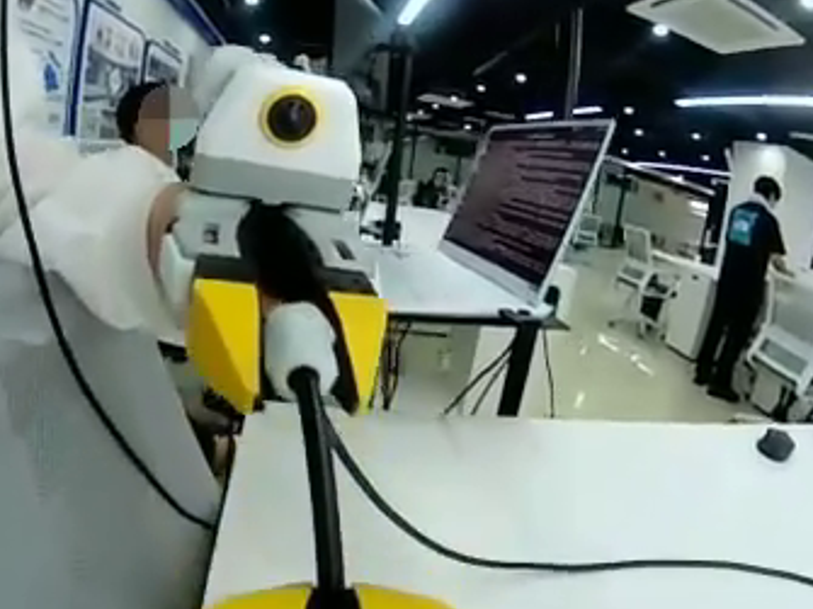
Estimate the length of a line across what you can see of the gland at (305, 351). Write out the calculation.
Real span ≈ 2.0 cm
Opposite edges: (266, 354), (333, 349)
Span in the image = √((333 − 266)² + (354 − 349)²) = 67 px
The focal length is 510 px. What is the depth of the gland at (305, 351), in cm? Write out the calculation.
Depth = focal length × real span / span in the image = 510 × 2.0 / 67 = 15.2 cm
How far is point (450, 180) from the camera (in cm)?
496.1
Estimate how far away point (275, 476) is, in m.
0.470
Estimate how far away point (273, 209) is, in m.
0.224
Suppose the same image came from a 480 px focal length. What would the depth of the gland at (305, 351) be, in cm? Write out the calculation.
Depth = focal length × real span / span in the image = 480 × 2.0 / 67 = 14.3 cm
